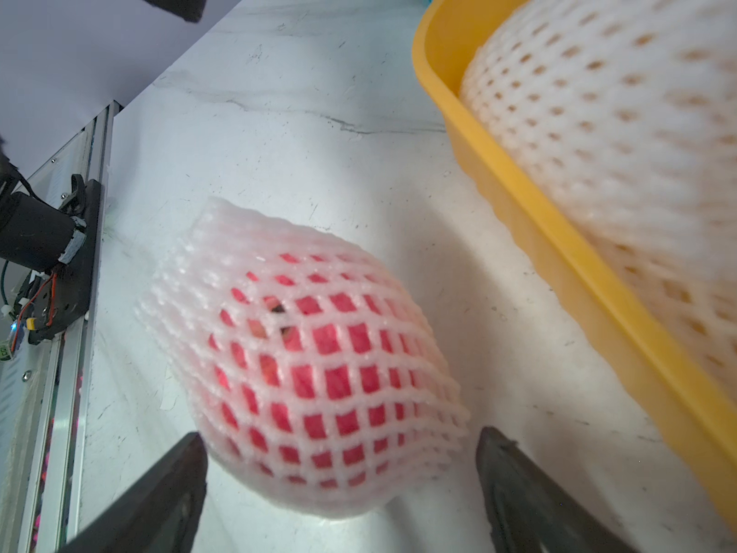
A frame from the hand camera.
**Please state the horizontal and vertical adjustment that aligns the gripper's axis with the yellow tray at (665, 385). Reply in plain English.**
Shift 0.065 metres right and 0.041 metres up.

